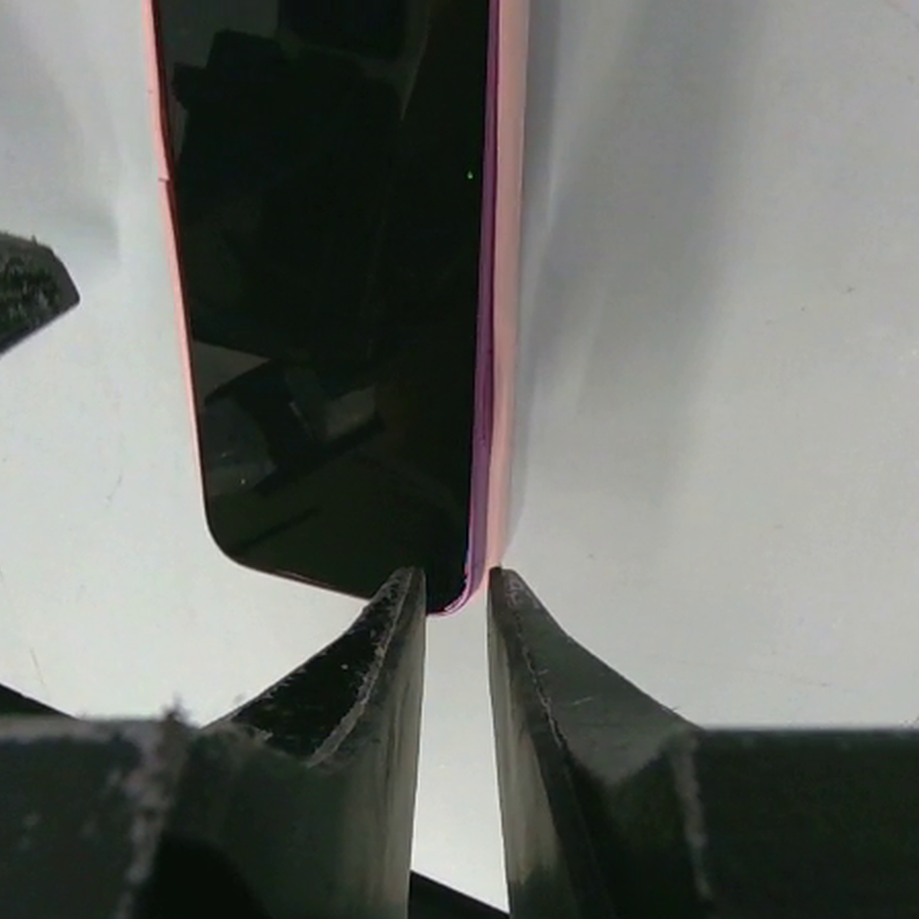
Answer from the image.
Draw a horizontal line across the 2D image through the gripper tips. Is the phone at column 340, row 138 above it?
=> yes
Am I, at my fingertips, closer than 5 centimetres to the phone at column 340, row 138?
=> no
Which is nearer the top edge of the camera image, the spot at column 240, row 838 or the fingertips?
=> the fingertips
